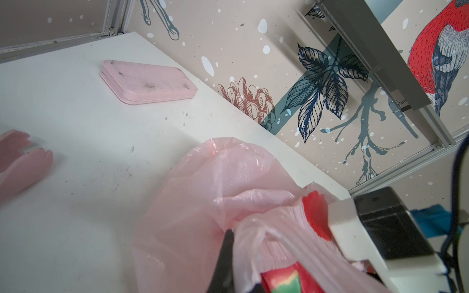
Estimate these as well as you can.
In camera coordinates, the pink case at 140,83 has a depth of 32 cm.
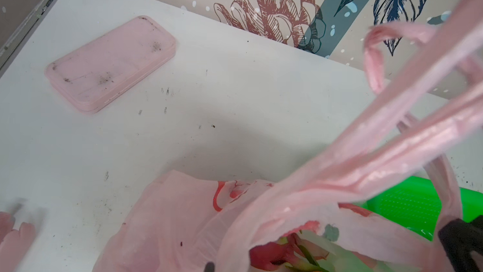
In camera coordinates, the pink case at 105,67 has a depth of 34 cm.
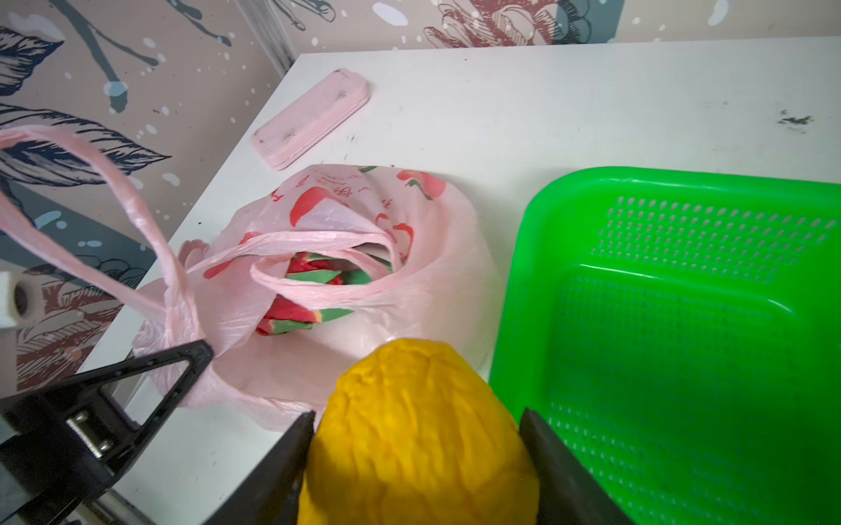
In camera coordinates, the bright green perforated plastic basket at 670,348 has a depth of 25 cm.
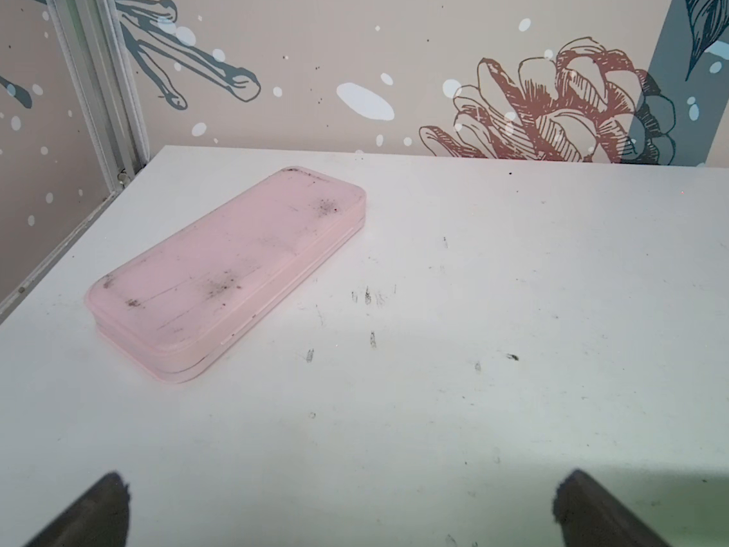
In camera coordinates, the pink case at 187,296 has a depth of 26 cm.
